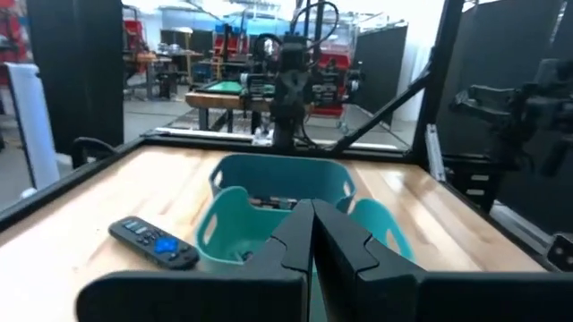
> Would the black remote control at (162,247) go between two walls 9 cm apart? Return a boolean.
true
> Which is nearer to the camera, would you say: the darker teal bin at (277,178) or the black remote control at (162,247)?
the black remote control
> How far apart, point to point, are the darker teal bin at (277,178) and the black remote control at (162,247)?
22.4 cm
